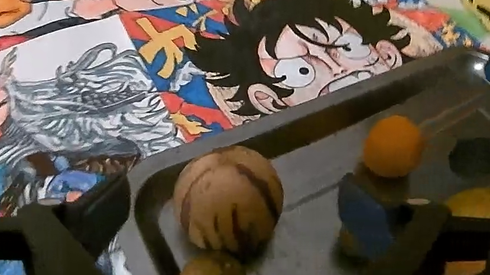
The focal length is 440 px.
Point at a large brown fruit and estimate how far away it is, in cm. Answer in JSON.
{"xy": [228, 193], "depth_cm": 18.0}
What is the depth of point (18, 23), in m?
0.32
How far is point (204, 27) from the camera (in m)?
0.34
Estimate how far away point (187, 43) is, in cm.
31.9
